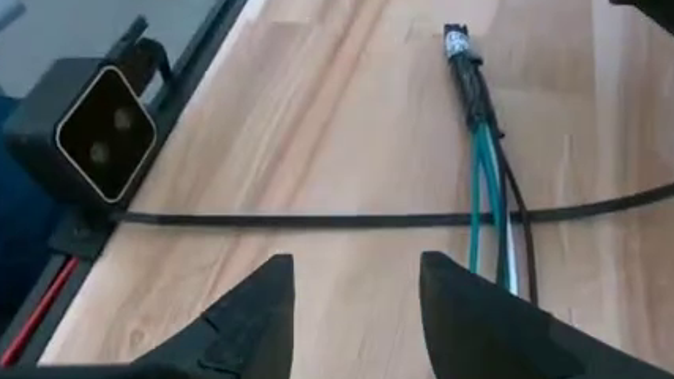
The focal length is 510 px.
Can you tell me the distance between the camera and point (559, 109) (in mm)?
221

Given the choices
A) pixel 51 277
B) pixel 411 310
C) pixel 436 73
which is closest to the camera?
pixel 411 310

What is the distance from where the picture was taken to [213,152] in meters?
0.230

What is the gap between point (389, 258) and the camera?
0.621 feet

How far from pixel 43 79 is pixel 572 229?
0.205 m

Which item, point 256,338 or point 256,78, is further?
point 256,78

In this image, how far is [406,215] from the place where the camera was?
0.198 metres

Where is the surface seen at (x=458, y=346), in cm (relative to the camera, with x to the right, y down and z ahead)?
(2.0, 2.6, 8.5)

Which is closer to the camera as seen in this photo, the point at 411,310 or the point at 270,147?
the point at 411,310

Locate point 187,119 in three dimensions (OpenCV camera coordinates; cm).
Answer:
(-7.3, -3.4, 24.5)

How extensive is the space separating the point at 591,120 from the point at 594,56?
0.135 feet

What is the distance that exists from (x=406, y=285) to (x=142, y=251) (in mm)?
105

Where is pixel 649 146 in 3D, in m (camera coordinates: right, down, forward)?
(0.122, -0.017, 0.205)

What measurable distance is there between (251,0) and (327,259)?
18.0 centimetres

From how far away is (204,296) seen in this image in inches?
7.40

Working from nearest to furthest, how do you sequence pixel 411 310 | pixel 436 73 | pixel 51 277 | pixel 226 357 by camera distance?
pixel 226 357
pixel 411 310
pixel 51 277
pixel 436 73

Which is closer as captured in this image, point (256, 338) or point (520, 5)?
point (256, 338)

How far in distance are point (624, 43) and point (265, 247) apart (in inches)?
7.41

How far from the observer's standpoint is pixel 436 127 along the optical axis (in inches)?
8.82

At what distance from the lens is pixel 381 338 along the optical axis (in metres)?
0.172

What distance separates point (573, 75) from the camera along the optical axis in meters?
0.233

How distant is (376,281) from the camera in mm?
184

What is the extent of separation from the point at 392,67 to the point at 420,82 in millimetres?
18
